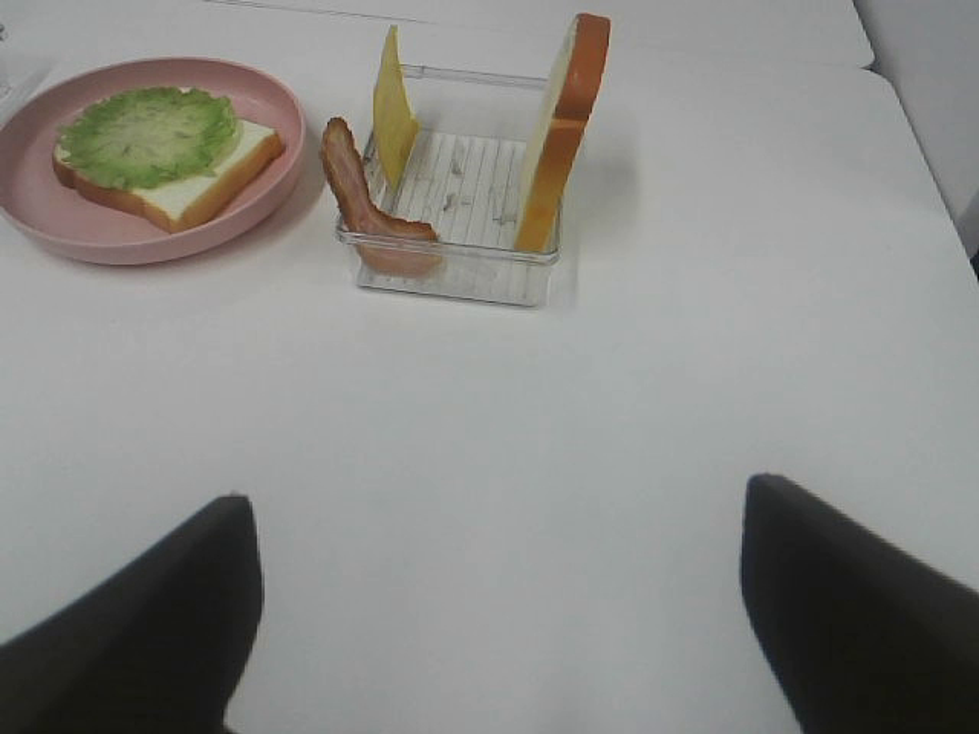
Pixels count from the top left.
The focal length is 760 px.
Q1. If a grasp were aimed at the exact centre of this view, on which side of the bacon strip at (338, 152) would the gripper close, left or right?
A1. right

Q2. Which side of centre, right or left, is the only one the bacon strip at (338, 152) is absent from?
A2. right

